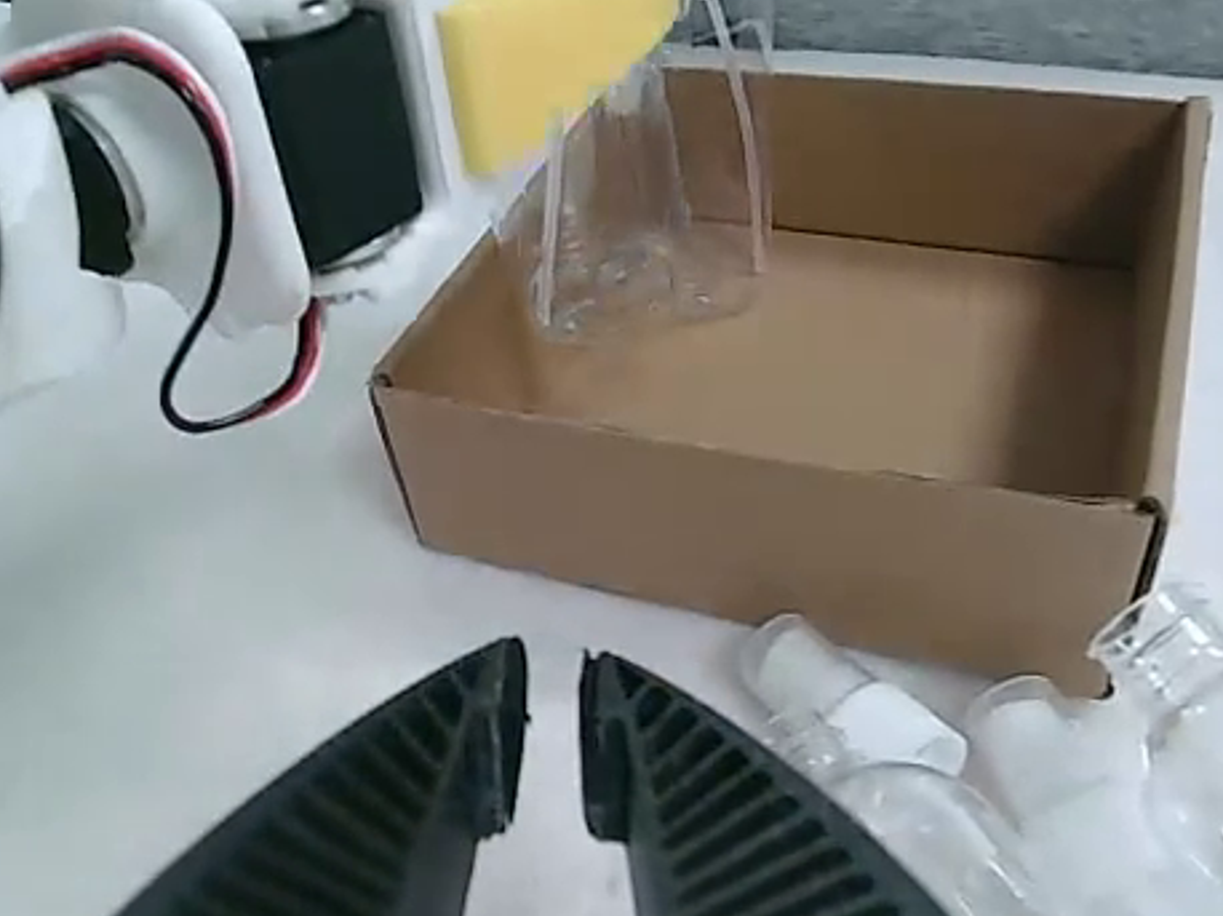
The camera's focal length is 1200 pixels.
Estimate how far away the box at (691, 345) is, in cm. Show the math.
Real size: about 15.2 cm
Endpoints: (420, 315), (1182, 400)
Apparent size = sqrt((1182 - 420)^2 + (400 - 315)^2) = 767 px
Distance = focal length * real size / apparent size = 1200 * 15.2 / 767 = 23.8 cm
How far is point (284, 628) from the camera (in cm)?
26.3
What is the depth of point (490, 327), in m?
0.286
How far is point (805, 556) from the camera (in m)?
0.231
